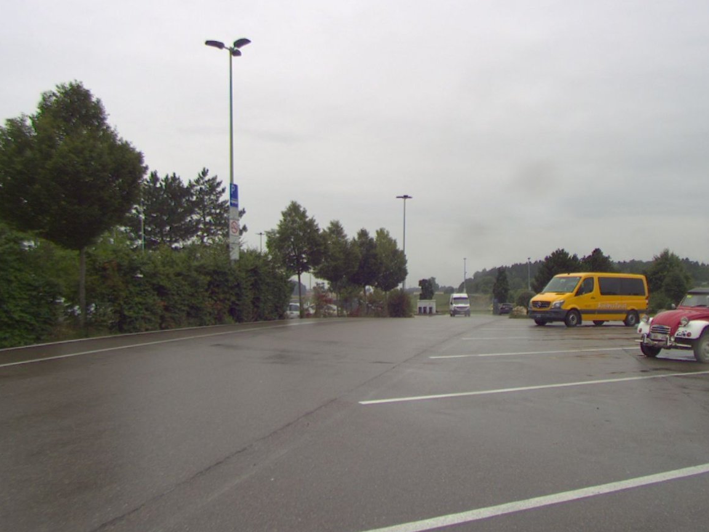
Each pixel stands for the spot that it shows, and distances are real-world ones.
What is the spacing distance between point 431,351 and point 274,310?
1343 centimetres

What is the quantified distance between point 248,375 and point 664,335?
8.66m

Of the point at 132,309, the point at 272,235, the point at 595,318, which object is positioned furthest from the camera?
the point at 272,235

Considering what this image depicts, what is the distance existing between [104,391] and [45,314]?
6.88 m

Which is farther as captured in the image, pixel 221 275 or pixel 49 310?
pixel 221 275

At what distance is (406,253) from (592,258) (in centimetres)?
1598

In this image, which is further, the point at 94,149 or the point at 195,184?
the point at 195,184

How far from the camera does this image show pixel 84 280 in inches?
648

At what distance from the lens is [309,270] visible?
116 ft

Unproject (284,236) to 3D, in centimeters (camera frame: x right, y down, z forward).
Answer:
(-328, -133, 2847)

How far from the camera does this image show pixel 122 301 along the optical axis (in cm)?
1689

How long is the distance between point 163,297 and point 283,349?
6278 mm

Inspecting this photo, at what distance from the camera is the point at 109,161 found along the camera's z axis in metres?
14.7

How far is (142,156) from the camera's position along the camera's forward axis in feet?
54.6

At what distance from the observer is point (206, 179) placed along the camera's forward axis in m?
52.7

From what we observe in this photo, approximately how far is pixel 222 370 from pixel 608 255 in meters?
47.2

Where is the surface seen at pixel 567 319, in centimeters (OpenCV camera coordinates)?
(884, 215, 2540)

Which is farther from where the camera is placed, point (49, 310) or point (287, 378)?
point (49, 310)

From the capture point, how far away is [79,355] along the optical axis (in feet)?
37.3

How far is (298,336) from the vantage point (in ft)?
52.3

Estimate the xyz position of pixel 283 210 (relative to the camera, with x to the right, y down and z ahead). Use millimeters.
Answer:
(-3422, -2530, 29498)

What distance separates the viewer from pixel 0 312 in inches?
497

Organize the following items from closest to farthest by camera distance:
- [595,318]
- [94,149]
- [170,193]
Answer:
1. [94,149]
2. [595,318]
3. [170,193]
